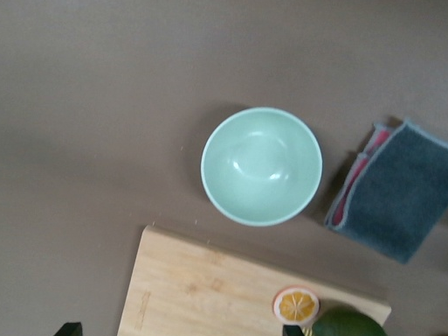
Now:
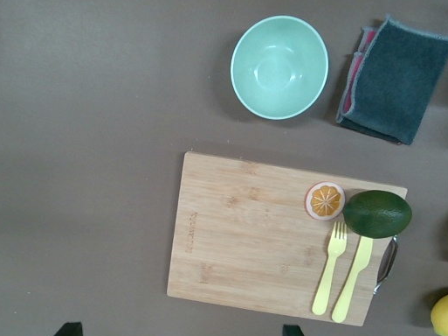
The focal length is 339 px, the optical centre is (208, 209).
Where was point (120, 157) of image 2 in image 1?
[70, 217]
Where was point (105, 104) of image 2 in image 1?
[57, 158]
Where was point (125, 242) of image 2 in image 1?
[70, 305]
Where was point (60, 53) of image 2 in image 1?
[8, 92]
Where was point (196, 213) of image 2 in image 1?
[149, 292]
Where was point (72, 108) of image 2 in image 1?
[19, 157]
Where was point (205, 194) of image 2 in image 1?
[162, 276]
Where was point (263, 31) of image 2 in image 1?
[248, 119]
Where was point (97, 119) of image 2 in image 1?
[47, 173]
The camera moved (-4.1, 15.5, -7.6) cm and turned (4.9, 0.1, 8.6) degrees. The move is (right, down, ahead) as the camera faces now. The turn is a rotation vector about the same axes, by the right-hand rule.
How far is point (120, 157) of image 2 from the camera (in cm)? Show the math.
Same point in image 1: (70, 217)
Lens distortion: small
Without the rotation = (70, 217) rotated by (-4.9, -0.1, -8.6) degrees = (73, 267)
Shift in y = 267 − 157 = 110 px
Pixels from centre = 267 − 209 = 58 px
Depth = (focal length × move down − pixels from centre × move ahead) ÷ shift = (339 × 15.5 − 58 × (-7.6)) ÷ 110 = (5254.5 − (-440.8)) ÷ 110 = 5695.3 ÷ 110 = 51.8 cm
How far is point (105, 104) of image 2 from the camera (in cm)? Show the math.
Same point in image 1: (57, 158)
Lens distortion: small
Without the rotation = (57, 158) rotated by (-4.9, -0.1, -8.6) degrees = (54, 210)
Shift in y = 210 − 104 = 106 px
Pixels from centre = 210 − 209 = 1 px
Depth = (focal length × move down − pixels from centre × move ahead) ÷ shift = (339 × 15.5 − 1 × (-7.6)) ÷ 106 = (5254.5 − (-7.6)) ÷ 106 = 5262.1 ÷ 106 = 49.6 cm
